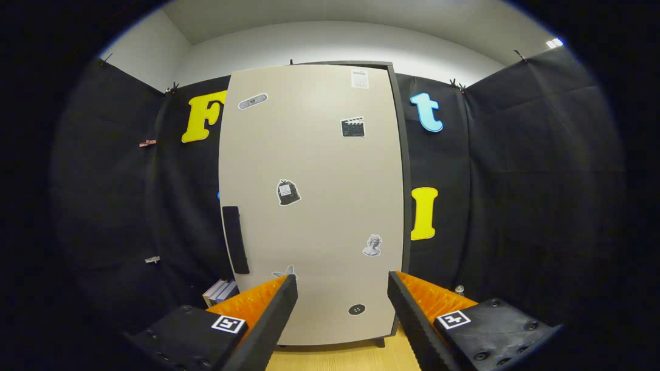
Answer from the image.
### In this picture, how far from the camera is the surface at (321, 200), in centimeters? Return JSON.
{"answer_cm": 32.7}

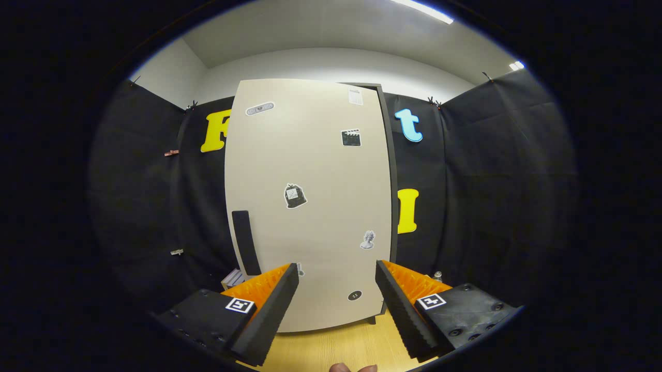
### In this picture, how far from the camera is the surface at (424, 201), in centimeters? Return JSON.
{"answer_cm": 97.6}

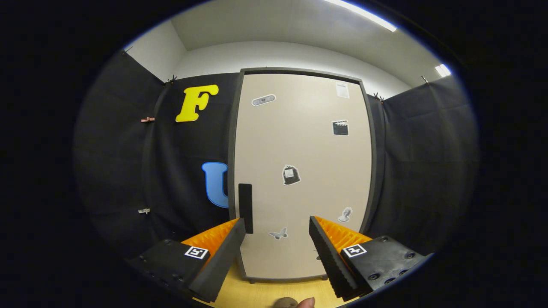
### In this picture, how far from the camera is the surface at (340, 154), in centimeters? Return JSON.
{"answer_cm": 31.1}

